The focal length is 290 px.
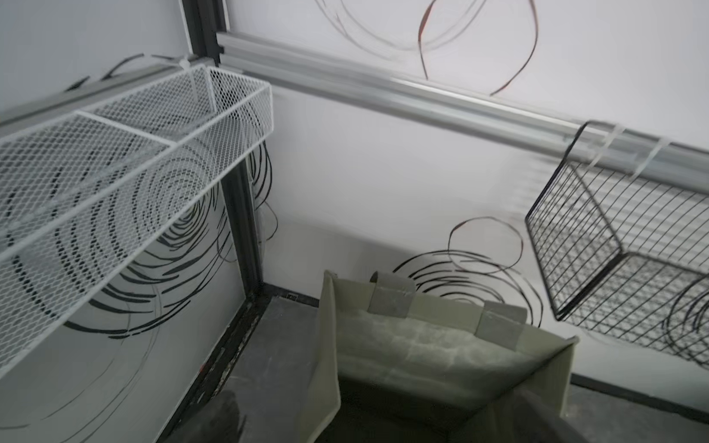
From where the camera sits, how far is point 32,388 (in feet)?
0.892

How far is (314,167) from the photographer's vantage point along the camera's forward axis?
468 millimetres

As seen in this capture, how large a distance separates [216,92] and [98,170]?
151mm

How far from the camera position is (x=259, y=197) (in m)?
0.540

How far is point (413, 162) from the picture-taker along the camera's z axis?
0.412 metres

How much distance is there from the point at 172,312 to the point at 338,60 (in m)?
0.389

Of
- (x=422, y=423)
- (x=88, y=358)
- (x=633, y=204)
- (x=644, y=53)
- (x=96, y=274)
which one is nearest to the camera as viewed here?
(x=96, y=274)

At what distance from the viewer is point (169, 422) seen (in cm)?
46.0

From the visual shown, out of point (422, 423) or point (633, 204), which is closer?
point (633, 204)

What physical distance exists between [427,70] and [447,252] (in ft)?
0.906

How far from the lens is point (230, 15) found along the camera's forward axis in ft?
1.203

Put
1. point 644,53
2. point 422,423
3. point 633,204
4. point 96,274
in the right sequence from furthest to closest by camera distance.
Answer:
point 422,423
point 633,204
point 644,53
point 96,274

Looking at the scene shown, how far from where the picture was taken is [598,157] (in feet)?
0.987

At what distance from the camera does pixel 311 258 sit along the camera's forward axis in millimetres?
584

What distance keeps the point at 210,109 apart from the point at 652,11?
0.445 meters

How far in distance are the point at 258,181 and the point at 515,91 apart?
404mm

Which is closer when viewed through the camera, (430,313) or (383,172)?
(430,313)

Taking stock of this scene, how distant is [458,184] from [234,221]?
377 millimetres

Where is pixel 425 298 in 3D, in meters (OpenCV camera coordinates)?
(0.069, 0.071, 0.271)

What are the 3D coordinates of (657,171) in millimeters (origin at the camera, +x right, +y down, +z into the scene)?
(327, -50, 293)

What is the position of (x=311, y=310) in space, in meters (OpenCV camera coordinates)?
(-0.085, 0.170, 0.581)

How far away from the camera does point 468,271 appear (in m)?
0.507
